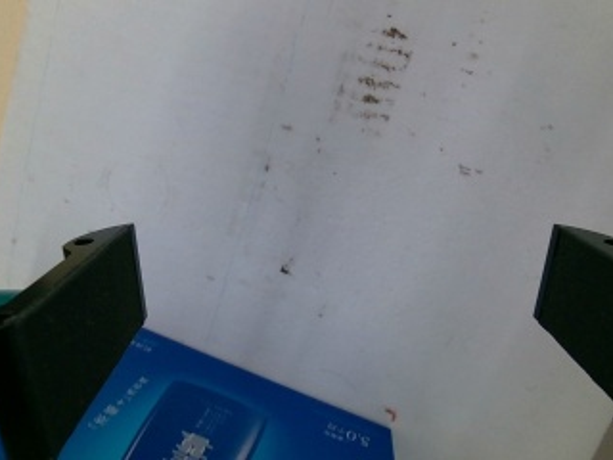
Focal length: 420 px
camera depth of the spot at pixel (416, 230) = 29.3 cm
the spot at pixel (345, 167) z-depth = 29.2 cm
the spot at pixel (544, 75) camera depth = 26.9 cm
the spot at pixel (98, 409) distance to camera = 22.6 cm
the spot at pixel (87, 75) depth (from camera) = 30.5 cm
the spot at pixel (16, 23) observed depth = 32.1 cm
camera depth of the spot at pixel (142, 368) = 27.4 cm
Euclidean the spot at pixel (345, 167)–the spot at pixel (98, 409) = 21.1 cm
